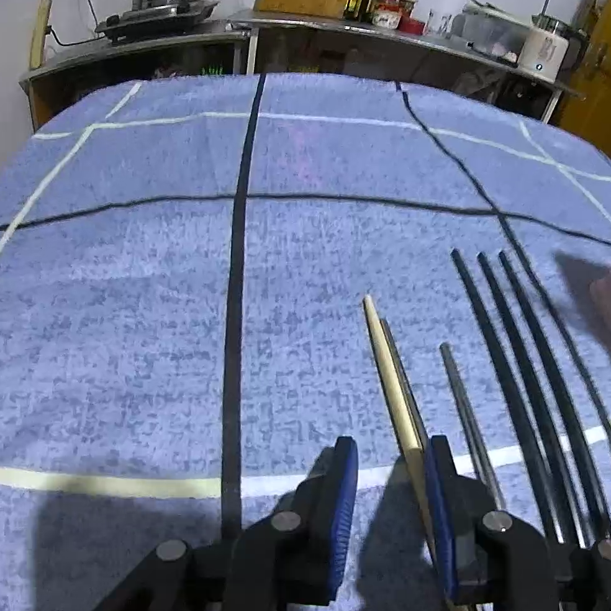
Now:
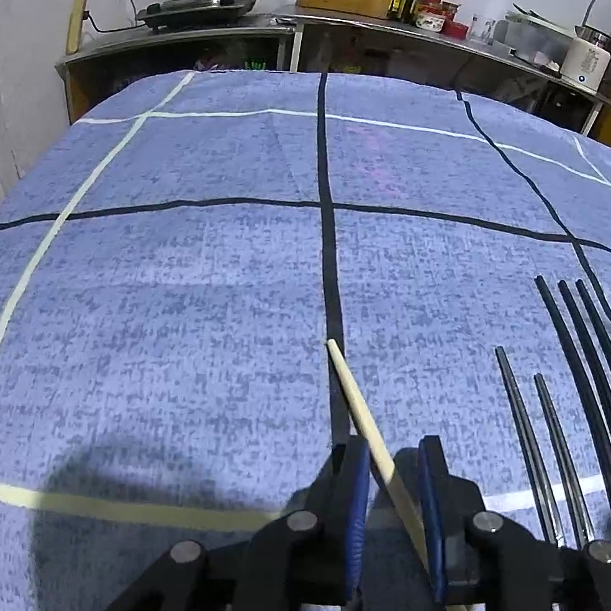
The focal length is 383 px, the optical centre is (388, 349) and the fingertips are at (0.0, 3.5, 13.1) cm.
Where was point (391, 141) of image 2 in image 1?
[319, 134]
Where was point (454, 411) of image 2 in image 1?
[347, 382]
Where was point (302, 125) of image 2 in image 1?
[233, 125]
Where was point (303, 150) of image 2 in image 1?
[230, 149]
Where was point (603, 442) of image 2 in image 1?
[520, 412]
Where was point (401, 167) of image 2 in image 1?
[323, 157]
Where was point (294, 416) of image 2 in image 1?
[190, 390]
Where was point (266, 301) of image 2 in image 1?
[175, 289]
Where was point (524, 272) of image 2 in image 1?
[439, 247]
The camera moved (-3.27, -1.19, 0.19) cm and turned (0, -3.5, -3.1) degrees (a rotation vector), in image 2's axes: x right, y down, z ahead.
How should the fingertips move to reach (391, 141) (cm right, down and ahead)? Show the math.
Same point in image 1: (319, 134)
Lens distortion: too large to triangulate
Depth by eye ≈ 27.0 cm
Right of the camera ≈ 0.2 cm
Down from the camera ≈ -16.4 cm
Offset = (right, down, depth) − fingertips = (0.2, -16.4, 27.0) − (0.0, 3.5, 13.1) = (0.2, -19.9, 13.9) cm
Would the fingertips close on that exact spot? no
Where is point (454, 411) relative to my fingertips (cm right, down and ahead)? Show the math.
Same point in image 1: (347, 382)
Lens distortion: small
Corrected for the turn = (347, 382) rotated by (0, 3.5, 3.1) degrees = (369, 380)
Disparity in x = 369 − 454 = -85 px
Pixels from centre = 369 − 388 = -19 px
Depth = (focal length × move right − pixels from centre × move ahead) / disparity = (383 × (-3.27) − (-19) × 0.19) / (-85) = (-1252.41 − (-3.61)) / (-85) = -1248.8 / (-85) = 14.7 cm
Right of the camera = (x − centre x) × depth / focal length = (454 − 388) × 14.7 / 383 = 2.5 cm
Down from the camera = (y − centre y) × depth / focal length = (411 − 349) × 14.7 / 383 = 2.4 cm
Offset = (right, down, depth) − fingertips = (2.5, 2.4, 14.7) − (0.0, 3.5, 13.1) = (2.5, -1.1, 1.6) cm
Would the fingertips close on that exact spot? no
